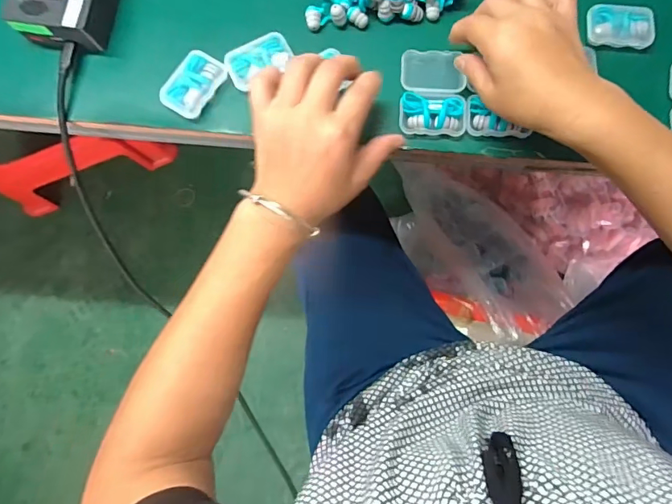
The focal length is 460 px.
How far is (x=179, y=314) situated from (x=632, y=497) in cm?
30.2

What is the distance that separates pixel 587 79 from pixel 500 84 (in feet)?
0.186

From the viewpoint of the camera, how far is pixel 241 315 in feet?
1.076

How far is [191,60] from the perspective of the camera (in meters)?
0.393

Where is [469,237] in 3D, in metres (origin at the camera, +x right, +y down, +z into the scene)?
(0.258, -0.029, 0.853)

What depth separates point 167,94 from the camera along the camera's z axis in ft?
1.280

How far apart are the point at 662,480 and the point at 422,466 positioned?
0.143 m

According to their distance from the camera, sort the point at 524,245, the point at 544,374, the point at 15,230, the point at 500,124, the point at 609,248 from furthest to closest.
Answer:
1. the point at 15,230
2. the point at 609,248
3. the point at 524,245
4. the point at 544,374
5. the point at 500,124

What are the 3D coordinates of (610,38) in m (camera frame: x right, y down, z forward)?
(0.242, -0.188, 0.372)

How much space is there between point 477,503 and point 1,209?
4.102 feet

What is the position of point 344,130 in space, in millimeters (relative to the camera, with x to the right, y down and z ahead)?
(7, -83, 311)

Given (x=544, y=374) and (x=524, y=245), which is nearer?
(x=544, y=374)

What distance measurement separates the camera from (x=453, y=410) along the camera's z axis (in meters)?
0.362

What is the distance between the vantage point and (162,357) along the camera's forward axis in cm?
32.3

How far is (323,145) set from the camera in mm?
313

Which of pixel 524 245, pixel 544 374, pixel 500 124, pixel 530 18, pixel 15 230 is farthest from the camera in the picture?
pixel 15 230

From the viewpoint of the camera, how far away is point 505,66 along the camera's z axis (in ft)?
0.996

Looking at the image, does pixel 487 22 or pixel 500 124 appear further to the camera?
pixel 500 124

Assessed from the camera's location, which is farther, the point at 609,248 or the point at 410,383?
the point at 609,248

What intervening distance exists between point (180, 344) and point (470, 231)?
65.0 centimetres

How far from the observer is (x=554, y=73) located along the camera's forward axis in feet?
0.932

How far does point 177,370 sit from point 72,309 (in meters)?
0.945

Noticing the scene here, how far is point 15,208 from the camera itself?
3.763ft
